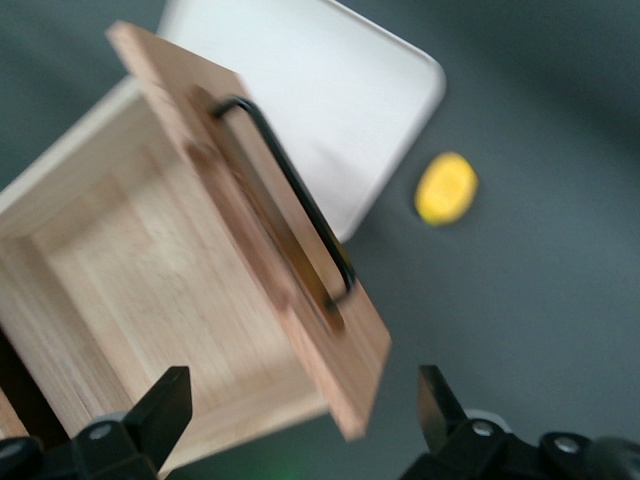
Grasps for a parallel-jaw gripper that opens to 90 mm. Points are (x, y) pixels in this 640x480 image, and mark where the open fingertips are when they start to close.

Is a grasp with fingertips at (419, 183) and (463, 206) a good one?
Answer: Yes

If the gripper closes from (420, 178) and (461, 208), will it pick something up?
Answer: Yes

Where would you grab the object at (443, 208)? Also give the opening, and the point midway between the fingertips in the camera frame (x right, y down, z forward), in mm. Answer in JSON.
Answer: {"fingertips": [[420, 173], [470, 203]], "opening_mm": 70, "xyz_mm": [148, -64, 473]}

